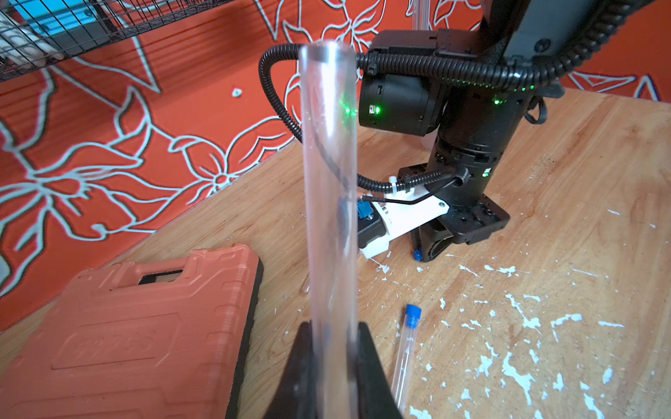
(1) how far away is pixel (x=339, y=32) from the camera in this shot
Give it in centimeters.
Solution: 56.0 cm
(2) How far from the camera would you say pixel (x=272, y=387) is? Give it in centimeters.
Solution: 24.8 cm
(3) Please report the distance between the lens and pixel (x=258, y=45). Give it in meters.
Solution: 0.458 m
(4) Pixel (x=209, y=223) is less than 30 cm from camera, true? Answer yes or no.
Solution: no
